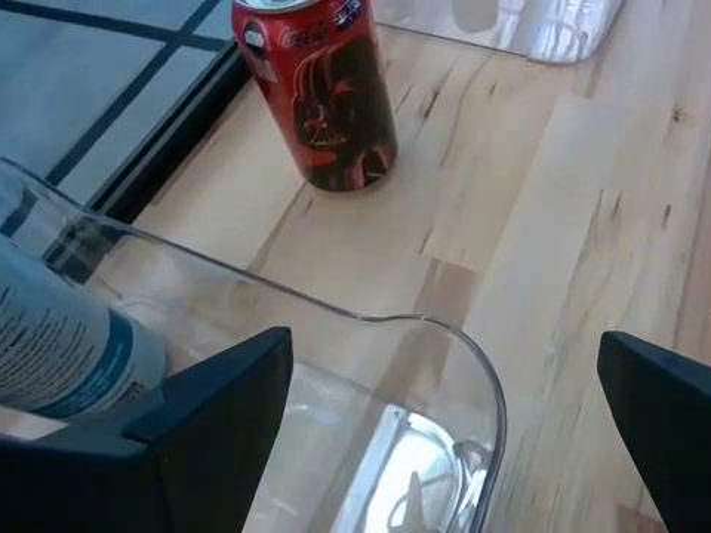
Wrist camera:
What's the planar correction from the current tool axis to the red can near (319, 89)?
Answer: left 5.1 cm and up 5.9 cm
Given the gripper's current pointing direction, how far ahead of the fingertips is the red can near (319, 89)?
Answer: approximately 14.7 cm
